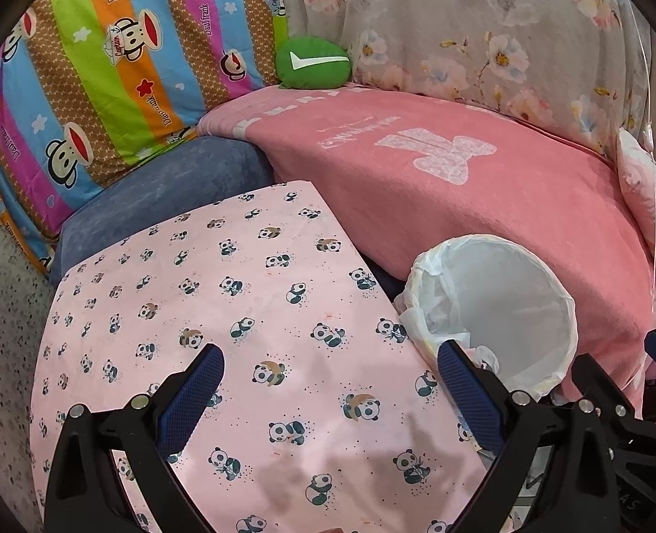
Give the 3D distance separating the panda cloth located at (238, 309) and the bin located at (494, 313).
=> 42.2 centimetres
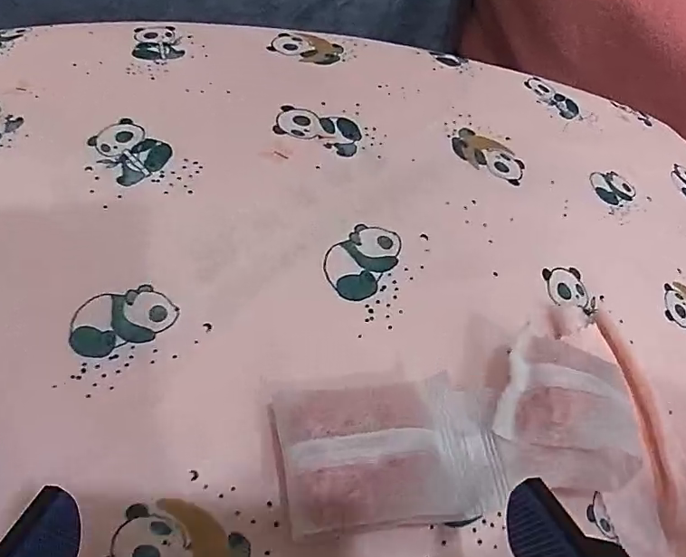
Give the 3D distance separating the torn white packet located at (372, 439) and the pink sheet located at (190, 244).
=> 8.5 centimetres
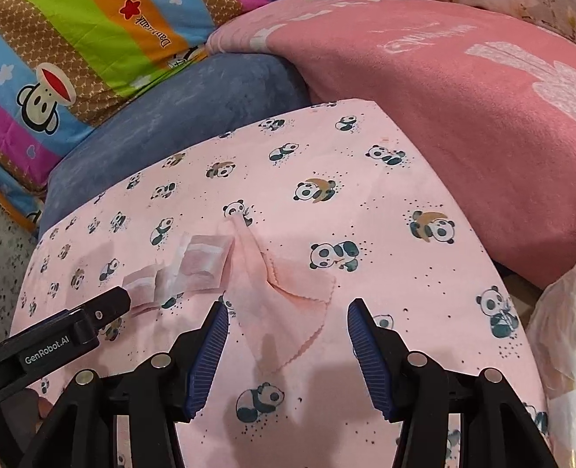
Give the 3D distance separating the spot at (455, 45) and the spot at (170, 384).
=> 46.8 centimetres
